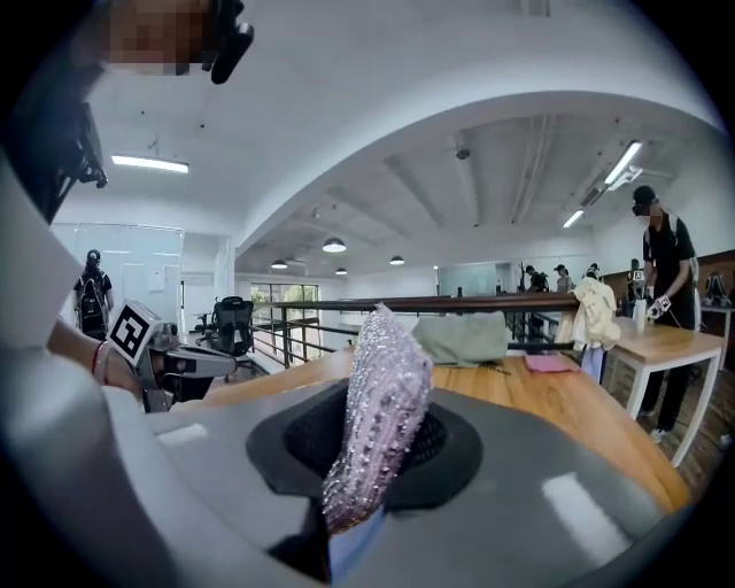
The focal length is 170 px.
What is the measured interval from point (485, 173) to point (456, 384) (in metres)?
4.190

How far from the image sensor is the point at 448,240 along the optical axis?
17.261ft

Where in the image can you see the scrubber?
(379, 414)

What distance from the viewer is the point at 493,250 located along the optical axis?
4.516 metres

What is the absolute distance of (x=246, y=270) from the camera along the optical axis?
5069 mm

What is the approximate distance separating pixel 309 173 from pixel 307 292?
572.9cm

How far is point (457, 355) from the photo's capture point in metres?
0.557

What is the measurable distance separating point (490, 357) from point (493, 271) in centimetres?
556.7

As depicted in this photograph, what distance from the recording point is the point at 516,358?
0.532 m

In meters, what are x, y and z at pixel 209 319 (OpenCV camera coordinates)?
(-3.954, 0.631, 3.409)

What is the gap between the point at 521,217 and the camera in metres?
3.797

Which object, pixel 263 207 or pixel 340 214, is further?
pixel 340 214

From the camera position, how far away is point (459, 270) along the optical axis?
5382 millimetres

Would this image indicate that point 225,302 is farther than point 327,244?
No

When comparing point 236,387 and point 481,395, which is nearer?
point 481,395

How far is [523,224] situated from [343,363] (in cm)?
617.5

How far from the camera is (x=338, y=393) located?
0.086 meters

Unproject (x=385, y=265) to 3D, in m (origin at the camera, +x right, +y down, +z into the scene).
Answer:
(0.646, -1.093, 6.532)
